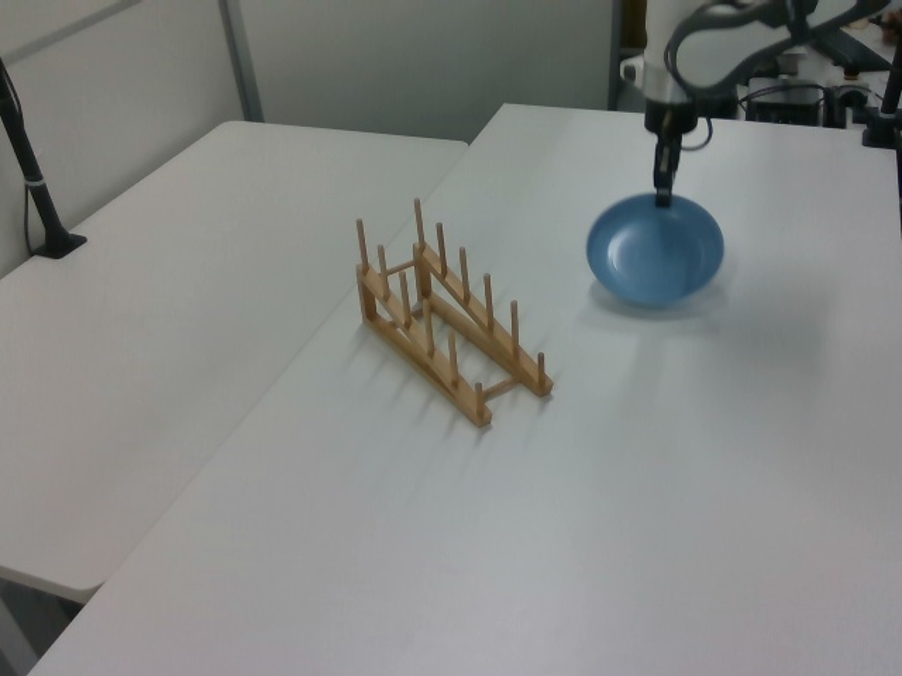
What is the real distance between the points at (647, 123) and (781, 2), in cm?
29.4
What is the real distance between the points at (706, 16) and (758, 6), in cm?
6.3
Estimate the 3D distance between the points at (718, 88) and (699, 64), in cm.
3.9
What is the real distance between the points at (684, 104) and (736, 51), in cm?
19.9
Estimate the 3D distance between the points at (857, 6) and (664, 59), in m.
0.272
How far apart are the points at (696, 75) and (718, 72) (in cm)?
2.5
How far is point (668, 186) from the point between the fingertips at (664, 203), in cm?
6.1
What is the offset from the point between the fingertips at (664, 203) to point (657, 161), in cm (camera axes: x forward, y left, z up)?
-6.2, 2.6, 5.2
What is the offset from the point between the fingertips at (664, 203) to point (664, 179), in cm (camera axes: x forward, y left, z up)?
-8.1, 2.0, 2.2
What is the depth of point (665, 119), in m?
1.200
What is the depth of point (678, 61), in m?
1.042
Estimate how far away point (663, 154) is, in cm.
123.1
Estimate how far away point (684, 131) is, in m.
1.210
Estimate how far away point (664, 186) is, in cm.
126.9
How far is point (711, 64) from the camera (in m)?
1.016
